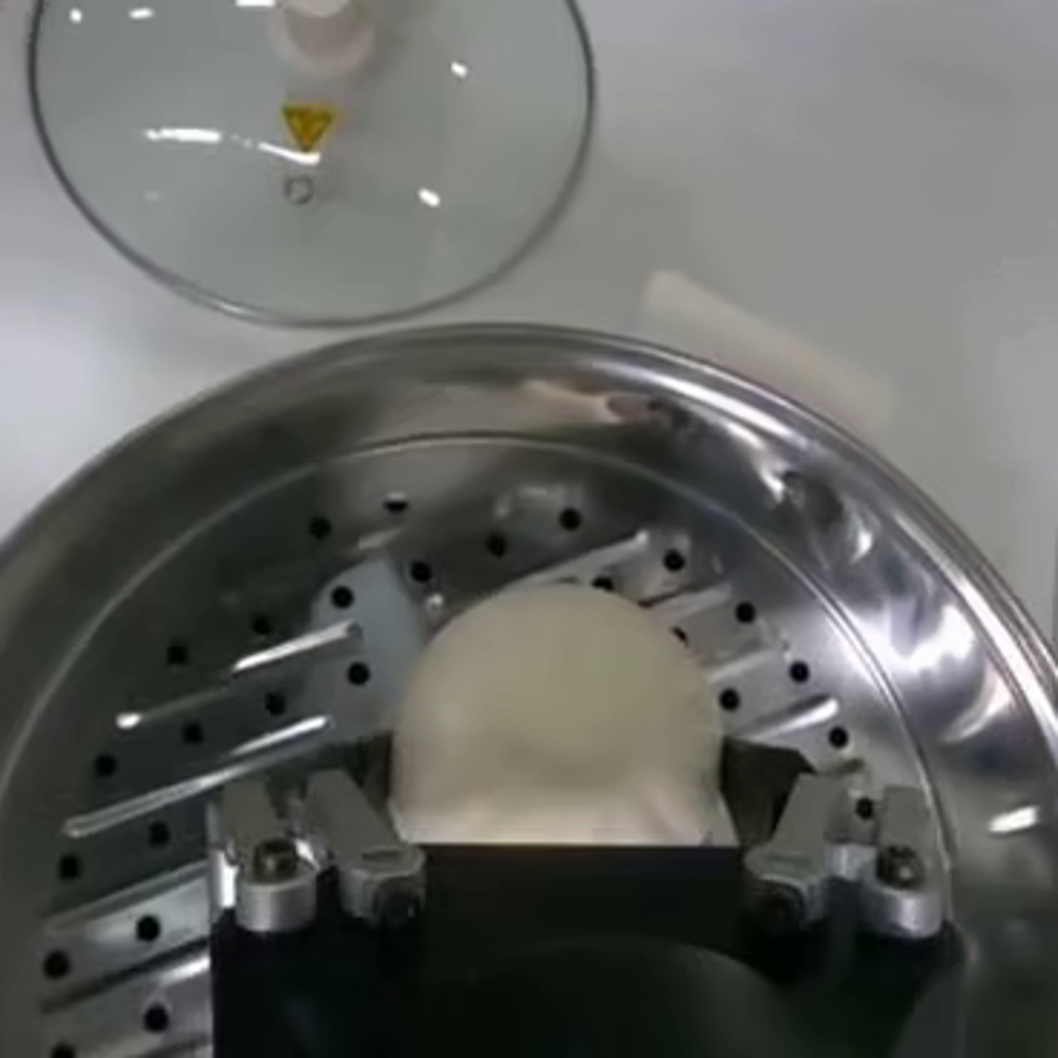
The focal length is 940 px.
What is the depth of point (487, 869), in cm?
15.6
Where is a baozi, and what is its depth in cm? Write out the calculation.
Location: (553, 714)
Edge pixels: (401, 713), (720, 713)
Apparent size = 720 - 401 = 319 px
Physical size: about 7.8 cm
Depth = focal length * physical size / apparent size = 940 * 7.8 / 319 = 23.0 cm
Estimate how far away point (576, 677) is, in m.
0.224
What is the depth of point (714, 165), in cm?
51.1
